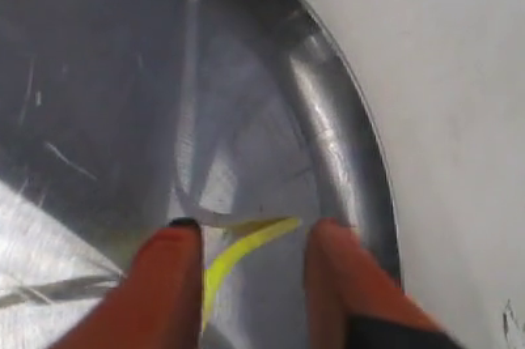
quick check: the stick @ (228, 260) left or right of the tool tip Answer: Left
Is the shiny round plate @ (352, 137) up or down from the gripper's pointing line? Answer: Down
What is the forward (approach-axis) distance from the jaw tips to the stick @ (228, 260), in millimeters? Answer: 97 millimeters
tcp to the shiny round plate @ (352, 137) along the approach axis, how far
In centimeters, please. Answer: 16.0 centimeters
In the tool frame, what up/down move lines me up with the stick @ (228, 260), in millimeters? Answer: 67 millimeters down
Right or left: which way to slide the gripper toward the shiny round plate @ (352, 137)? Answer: Right
